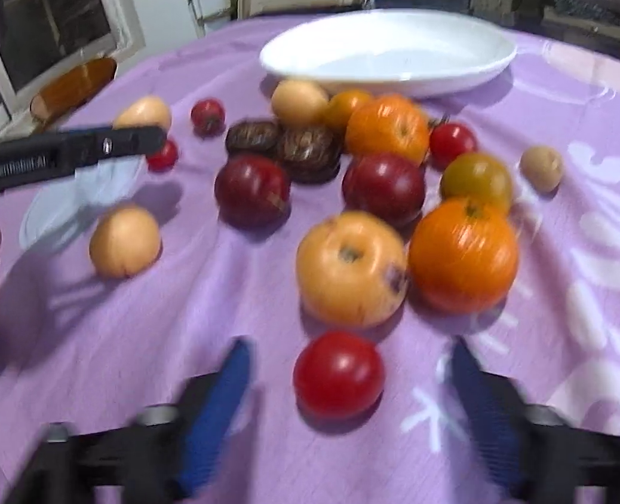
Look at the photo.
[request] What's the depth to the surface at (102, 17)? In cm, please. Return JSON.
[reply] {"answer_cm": 111.1}
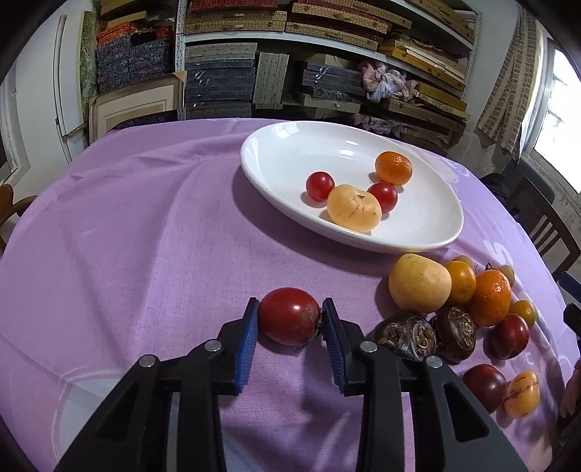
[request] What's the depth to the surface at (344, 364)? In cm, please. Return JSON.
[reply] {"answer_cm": 7.2}
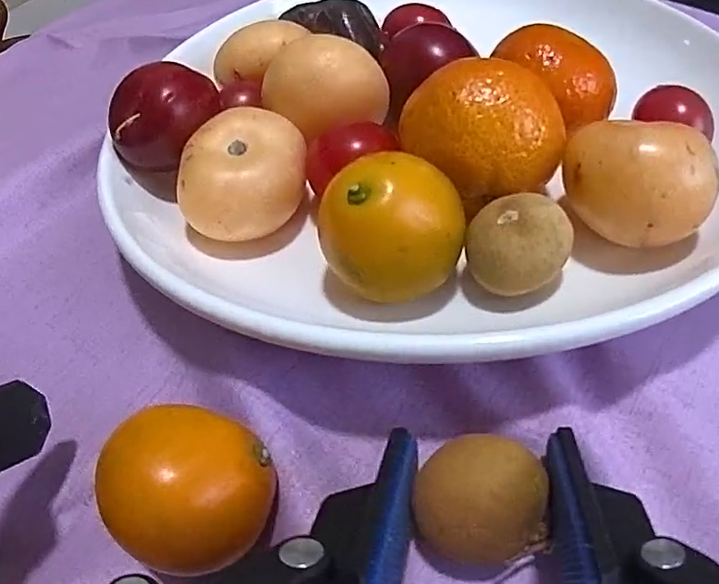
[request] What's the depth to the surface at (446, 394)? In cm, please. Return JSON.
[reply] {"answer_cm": 14.1}
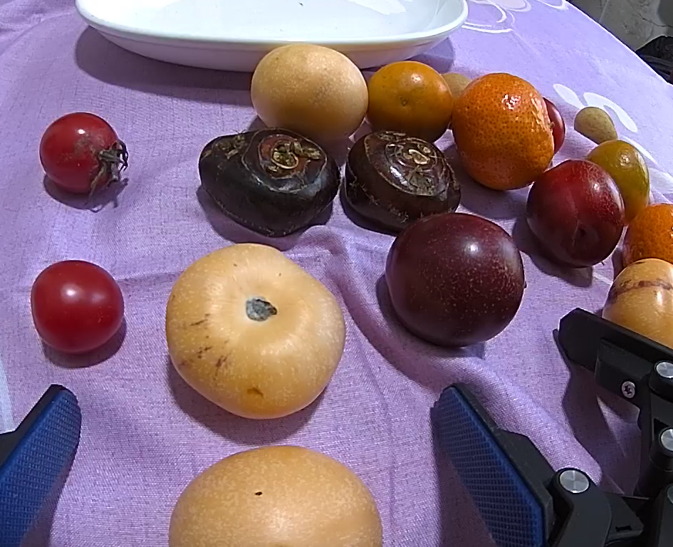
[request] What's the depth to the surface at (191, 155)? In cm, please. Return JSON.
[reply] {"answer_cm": 16.6}
